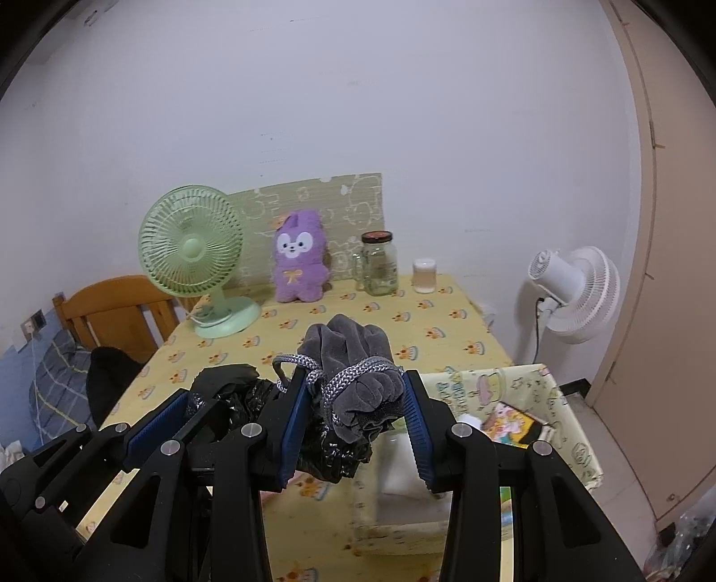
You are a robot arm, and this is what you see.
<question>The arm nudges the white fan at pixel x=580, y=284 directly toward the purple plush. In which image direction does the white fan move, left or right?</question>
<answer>Left</answer>
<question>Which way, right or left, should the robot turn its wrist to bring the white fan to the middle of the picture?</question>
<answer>Right</answer>
